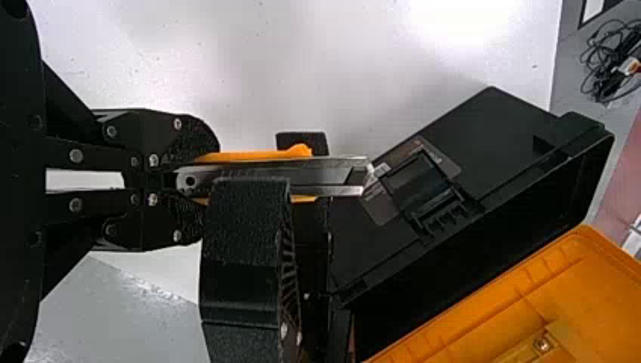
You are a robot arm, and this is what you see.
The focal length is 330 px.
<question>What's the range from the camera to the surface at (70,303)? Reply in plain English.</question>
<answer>The distance between the lens and the surface at (70,303) is 136.4 cm.</answer>
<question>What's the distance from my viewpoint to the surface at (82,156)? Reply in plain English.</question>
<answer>The surface at (82,156) appears at a camera distance of 10.4 cm.</answer>
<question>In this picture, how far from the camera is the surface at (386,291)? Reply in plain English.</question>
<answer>The surface at (386,291) is at a depth of 46.2 cm.</answer>
